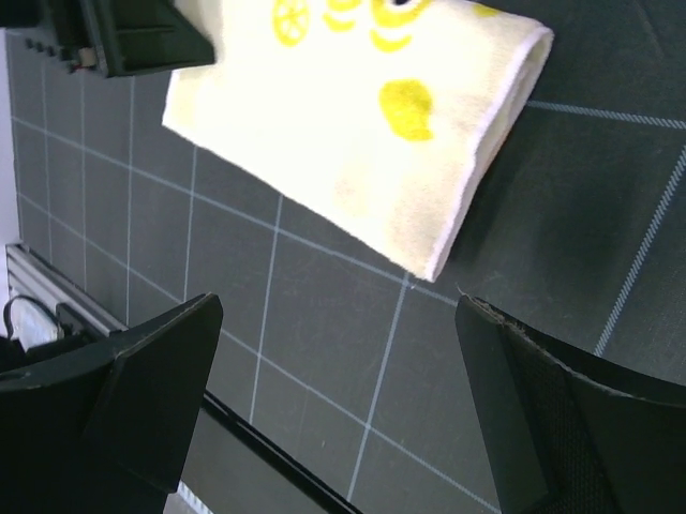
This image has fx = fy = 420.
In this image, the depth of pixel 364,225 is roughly 9 in.
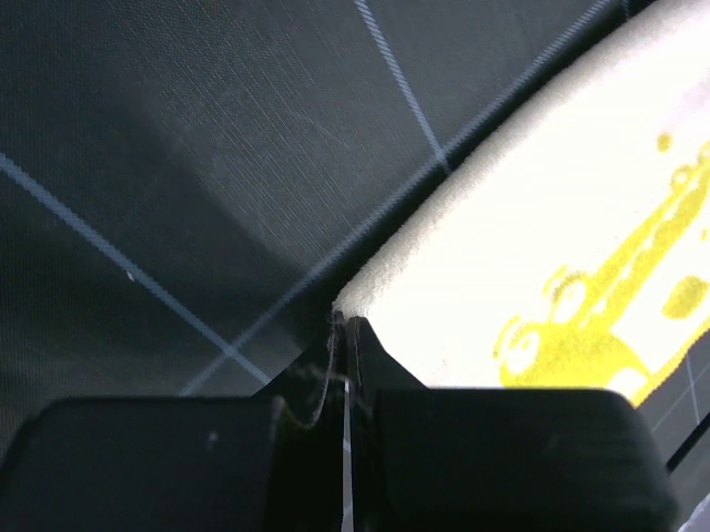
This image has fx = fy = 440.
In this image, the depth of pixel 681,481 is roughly 17 in.
